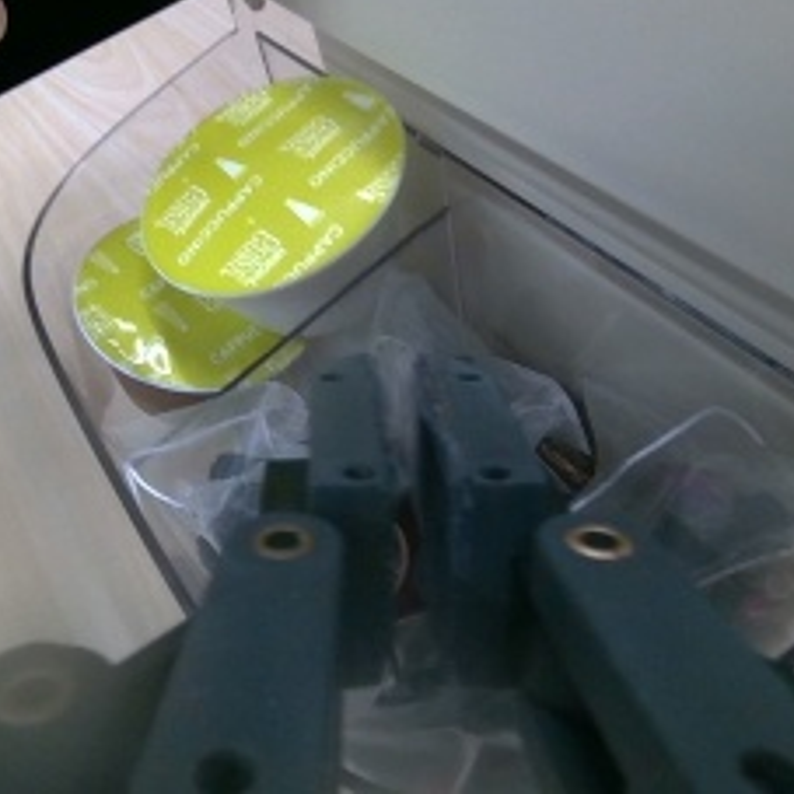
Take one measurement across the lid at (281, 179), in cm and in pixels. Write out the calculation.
Actual size ≈ 5.3 cm
Edges: (162, 275), (383, 98)
Size in pixels = sqrt((383 - 162)^2 + (275 - 98)^2) = 283 px
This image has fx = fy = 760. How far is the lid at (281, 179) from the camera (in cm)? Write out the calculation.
Distance = focal length * actual size / size in pixels = 760 * 5.3 / 283 = 14.2 cm
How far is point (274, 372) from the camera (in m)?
0.133
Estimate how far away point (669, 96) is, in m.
0.087
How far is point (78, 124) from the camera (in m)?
0.402
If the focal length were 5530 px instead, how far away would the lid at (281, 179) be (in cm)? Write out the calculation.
Distance = focal length * actual size / size in pixels = 5530 * 5.3 / 283 = 103.6 cm
